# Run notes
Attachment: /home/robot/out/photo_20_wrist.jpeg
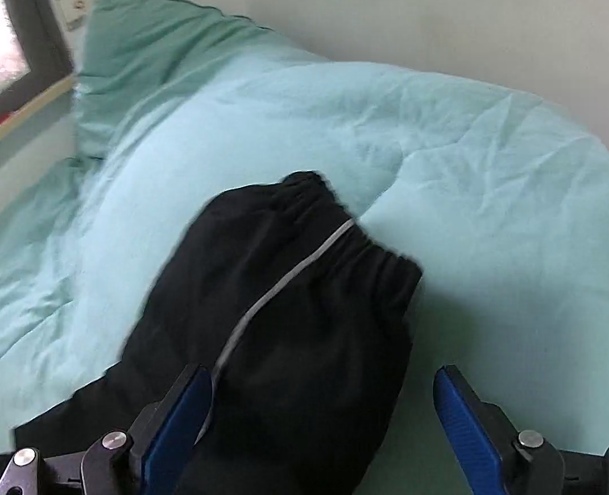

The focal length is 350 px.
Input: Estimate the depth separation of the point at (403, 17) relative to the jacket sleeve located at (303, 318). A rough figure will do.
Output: approximately 250 mm
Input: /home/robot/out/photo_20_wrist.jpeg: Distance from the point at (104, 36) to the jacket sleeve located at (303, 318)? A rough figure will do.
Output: approximately 624 mm
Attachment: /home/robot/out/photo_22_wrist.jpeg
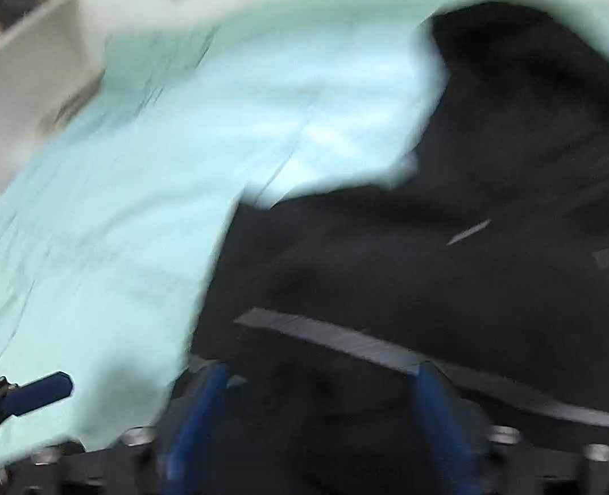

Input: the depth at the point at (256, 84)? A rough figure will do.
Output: approximately 498 mm
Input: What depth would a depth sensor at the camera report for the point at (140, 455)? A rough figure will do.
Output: approximately 67 mm
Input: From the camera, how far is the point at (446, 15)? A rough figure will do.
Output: approximately 301 mm
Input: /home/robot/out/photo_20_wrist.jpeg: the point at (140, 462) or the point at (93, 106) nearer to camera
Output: the point at (140, 462)
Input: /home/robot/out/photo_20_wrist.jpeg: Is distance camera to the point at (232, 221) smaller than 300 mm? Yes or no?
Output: yes
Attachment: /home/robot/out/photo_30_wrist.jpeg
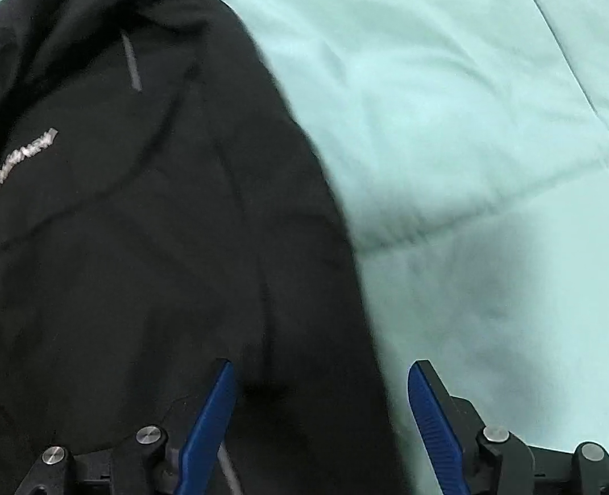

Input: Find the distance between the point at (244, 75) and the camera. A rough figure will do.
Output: approximately 189 mm
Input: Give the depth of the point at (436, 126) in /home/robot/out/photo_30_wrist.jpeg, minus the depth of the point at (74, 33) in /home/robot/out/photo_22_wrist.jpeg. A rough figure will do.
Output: -625 mm
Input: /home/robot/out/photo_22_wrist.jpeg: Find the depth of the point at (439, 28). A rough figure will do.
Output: approximately 304 mm
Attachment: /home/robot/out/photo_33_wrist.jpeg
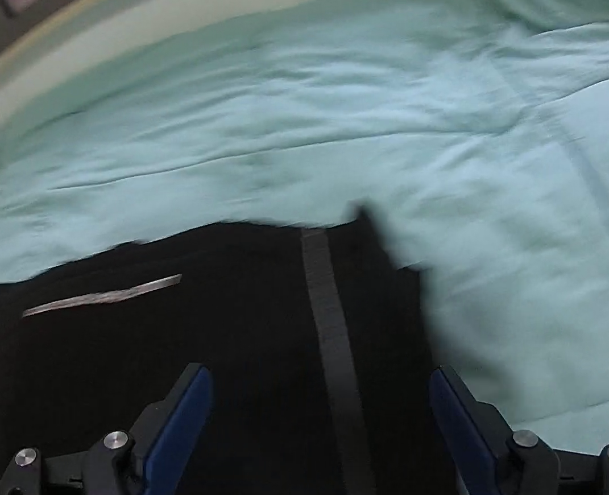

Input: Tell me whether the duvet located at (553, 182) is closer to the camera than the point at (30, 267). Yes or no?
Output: yes
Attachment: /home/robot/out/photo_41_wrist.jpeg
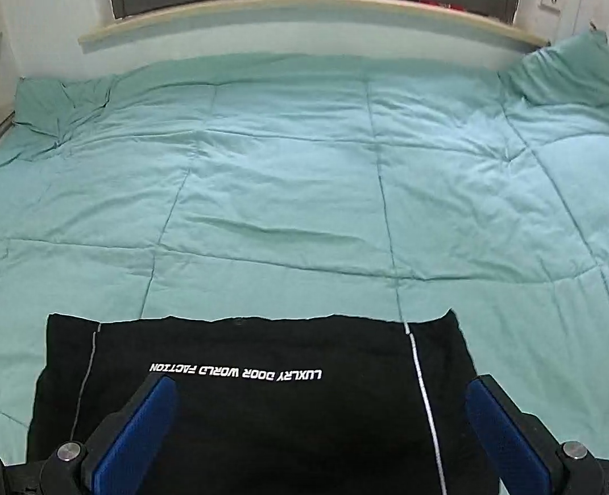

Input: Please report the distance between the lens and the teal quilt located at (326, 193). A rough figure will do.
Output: approximately 611 mm
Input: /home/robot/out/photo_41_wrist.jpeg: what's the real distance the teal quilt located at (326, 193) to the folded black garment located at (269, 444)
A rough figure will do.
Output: approximately 430 mm
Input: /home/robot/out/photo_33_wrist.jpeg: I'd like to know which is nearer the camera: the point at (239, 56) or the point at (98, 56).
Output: the point at (239, 56)
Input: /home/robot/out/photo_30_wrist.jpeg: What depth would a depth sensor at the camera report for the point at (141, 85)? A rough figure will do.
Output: approximately 192 mm
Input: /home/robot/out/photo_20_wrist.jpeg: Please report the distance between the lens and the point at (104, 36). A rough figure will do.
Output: approximately 454 mm
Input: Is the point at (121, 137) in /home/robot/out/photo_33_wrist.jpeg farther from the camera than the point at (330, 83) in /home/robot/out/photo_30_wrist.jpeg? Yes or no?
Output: yes
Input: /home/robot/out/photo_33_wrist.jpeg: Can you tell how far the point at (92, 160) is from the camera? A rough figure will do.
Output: approximately 521 mm
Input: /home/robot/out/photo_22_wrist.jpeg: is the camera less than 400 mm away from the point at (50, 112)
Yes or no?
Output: no
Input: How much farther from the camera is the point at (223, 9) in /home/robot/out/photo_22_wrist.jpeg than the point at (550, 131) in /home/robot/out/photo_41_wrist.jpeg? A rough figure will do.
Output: 100 mm
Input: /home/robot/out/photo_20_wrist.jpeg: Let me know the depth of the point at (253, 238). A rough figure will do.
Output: approximately 152 mm
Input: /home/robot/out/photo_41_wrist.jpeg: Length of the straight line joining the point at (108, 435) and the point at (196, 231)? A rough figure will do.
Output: approximately 508 mm
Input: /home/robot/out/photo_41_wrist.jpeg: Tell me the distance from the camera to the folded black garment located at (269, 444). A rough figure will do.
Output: approximately 293 mm
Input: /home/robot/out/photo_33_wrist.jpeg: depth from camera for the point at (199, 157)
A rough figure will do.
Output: approximately 466 mm
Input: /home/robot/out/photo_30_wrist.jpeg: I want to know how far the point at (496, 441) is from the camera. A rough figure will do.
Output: approximately 65 mm
